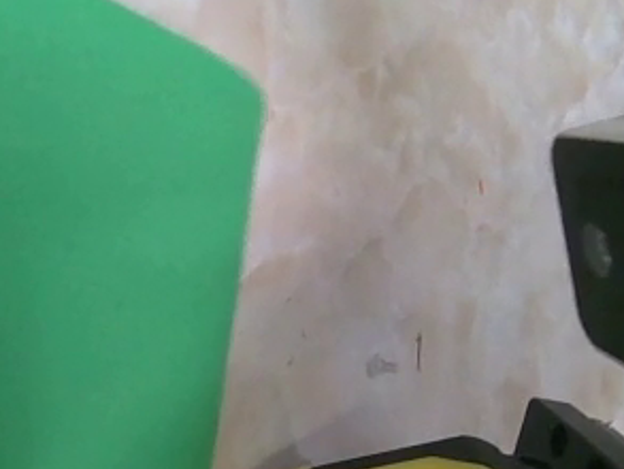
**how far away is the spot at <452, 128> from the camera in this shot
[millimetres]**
242 mm or so.

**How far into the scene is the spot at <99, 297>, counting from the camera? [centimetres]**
12.0 cm, roughly.

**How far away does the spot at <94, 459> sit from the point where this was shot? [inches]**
It's about 4.6 in away.

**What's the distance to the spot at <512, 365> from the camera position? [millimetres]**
About 271 mm from the camera.

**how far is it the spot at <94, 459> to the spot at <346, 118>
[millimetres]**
I get 109 mm.

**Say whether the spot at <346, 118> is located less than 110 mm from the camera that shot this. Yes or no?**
no

